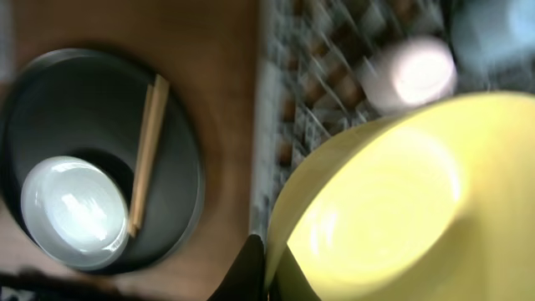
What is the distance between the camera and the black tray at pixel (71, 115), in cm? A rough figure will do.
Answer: That's 43cm.
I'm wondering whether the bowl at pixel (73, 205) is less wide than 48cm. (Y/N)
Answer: Y
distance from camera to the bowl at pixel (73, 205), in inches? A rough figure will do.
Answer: 18in.
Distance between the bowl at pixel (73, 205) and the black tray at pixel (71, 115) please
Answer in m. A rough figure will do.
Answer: Straight line: 0.15m.
